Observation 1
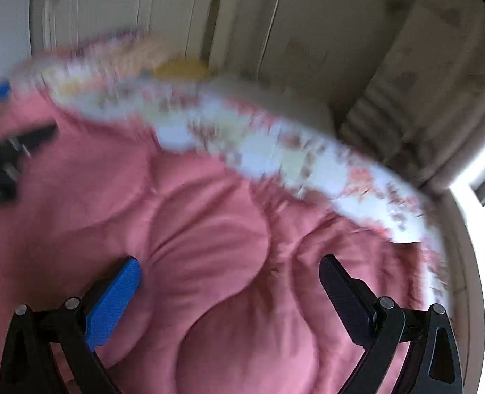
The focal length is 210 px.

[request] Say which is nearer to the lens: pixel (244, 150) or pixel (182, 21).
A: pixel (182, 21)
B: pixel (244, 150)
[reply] B
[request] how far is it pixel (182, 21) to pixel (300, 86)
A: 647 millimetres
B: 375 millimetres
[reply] A
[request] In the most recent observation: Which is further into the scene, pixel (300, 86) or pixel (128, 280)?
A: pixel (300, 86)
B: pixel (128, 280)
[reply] A
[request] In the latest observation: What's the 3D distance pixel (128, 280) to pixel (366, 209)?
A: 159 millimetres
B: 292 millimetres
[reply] B
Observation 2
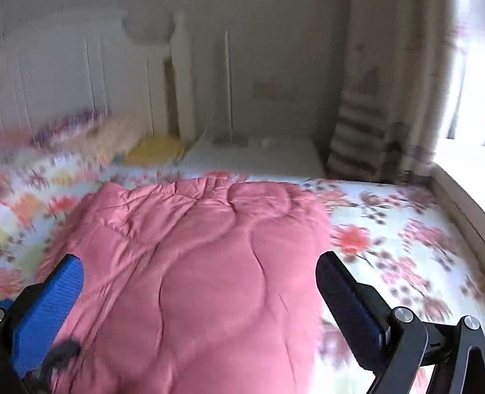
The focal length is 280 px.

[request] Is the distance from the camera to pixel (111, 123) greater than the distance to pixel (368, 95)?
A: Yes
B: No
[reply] A
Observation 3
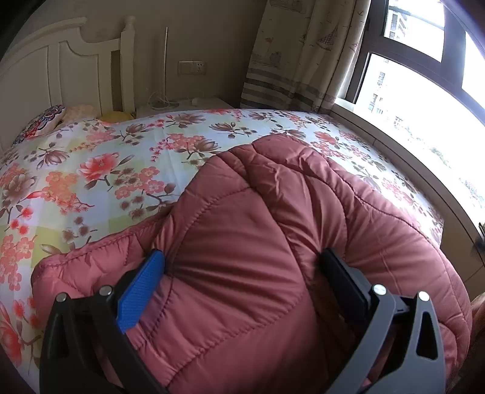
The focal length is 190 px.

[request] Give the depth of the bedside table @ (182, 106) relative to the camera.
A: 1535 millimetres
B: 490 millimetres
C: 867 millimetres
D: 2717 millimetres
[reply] C
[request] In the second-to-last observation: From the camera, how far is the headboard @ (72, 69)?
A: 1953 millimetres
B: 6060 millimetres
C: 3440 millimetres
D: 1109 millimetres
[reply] D
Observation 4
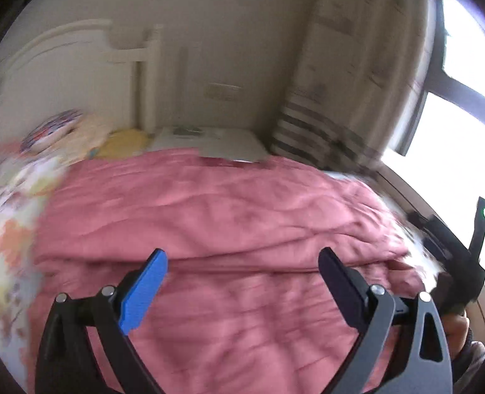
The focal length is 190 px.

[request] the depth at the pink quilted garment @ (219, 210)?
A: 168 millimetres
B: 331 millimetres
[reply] A
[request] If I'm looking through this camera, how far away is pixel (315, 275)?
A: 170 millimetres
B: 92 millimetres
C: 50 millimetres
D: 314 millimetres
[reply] A
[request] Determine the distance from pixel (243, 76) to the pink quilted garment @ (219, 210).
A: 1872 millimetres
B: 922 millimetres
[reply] B
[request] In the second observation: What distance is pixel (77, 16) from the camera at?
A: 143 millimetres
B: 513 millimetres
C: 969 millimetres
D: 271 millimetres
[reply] C
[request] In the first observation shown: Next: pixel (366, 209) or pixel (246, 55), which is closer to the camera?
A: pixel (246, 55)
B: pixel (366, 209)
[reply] B
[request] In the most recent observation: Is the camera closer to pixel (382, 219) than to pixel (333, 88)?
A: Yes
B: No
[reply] A
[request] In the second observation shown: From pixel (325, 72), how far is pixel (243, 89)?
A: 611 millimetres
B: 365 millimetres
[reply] B
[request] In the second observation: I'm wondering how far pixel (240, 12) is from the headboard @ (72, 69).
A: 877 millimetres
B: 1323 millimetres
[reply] A
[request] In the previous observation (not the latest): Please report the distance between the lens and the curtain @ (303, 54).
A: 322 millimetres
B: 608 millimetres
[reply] B
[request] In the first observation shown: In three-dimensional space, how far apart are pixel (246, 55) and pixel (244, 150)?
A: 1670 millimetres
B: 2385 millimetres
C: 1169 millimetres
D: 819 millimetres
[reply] D
